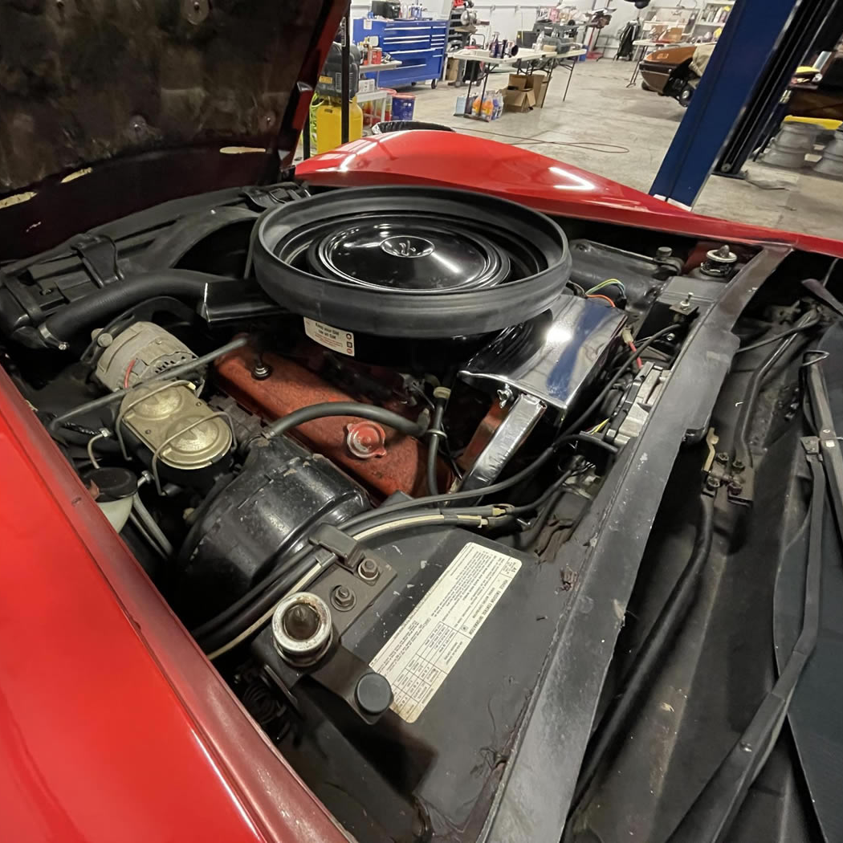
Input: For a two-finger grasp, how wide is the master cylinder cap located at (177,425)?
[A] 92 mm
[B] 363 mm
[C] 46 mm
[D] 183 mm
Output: A
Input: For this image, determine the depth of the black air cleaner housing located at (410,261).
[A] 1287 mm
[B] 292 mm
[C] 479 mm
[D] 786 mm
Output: D
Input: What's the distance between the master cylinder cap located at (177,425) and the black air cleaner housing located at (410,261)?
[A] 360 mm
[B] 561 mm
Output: A
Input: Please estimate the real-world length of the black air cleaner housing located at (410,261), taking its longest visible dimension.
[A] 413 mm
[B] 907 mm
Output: A
